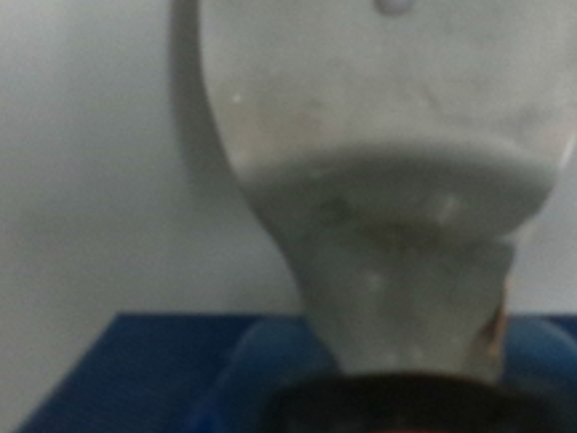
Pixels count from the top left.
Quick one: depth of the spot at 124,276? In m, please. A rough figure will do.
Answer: Approximately 0.10 m.
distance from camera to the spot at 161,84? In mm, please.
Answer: Maybe 109 mm.
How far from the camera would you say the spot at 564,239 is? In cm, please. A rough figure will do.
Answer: Maybe 10 cm.
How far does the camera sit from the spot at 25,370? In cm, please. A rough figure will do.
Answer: The depth is 10 cm.
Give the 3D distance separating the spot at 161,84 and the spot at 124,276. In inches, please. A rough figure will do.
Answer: 1 in or so.
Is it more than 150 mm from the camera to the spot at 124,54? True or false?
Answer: false
